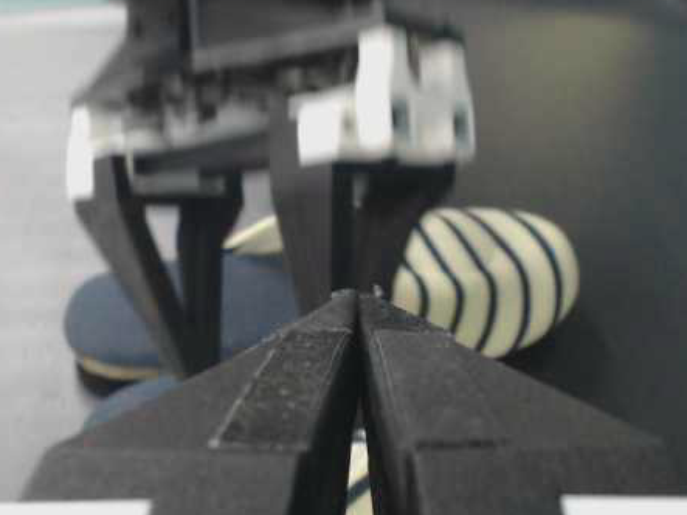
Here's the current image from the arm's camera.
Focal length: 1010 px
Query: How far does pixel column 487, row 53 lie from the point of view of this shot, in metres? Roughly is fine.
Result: 0.73 metres
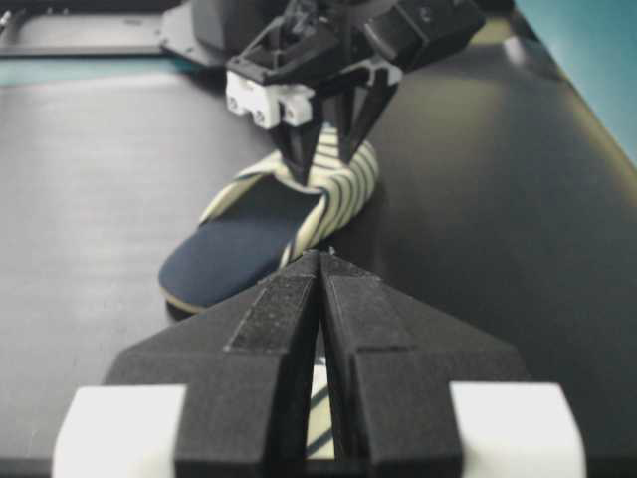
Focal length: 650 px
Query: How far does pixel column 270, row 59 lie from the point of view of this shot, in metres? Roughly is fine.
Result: 0.41 metres
